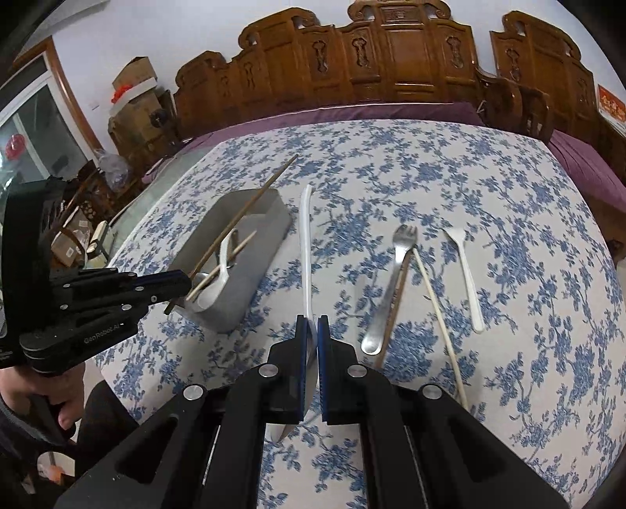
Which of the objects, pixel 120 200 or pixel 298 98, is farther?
pixel 120 200

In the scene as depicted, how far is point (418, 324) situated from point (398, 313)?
0.025 m

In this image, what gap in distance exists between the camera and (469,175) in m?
0.333

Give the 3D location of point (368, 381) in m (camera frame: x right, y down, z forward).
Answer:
(0.019, 0.040, 0.074)

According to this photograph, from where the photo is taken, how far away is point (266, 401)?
69 mm

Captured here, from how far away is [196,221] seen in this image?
0.458 m

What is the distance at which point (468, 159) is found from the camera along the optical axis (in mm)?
361

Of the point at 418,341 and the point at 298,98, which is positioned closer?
the point at 418,341

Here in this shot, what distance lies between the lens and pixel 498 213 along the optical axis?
0.881 ft

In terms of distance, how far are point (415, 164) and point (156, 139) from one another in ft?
6.311

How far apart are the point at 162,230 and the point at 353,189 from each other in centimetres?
43.8

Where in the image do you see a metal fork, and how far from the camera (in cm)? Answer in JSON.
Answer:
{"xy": [389, 295], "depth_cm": 24.4}

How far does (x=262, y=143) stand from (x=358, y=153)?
33.5 centimetres

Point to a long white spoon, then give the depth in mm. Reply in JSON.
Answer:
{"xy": [306, 251], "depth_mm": 145}

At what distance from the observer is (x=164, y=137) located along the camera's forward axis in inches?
57.60

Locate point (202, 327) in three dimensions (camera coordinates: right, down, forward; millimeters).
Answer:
(-143, 83, 286)

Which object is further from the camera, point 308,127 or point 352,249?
point 308,127

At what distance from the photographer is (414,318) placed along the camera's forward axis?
0.224m

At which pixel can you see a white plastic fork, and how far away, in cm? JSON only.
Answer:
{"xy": [466, 274], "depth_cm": 22.7}

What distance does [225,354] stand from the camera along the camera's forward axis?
0.253 meters

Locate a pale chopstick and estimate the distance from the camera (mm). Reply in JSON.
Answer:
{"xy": [438, 310], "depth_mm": 217}
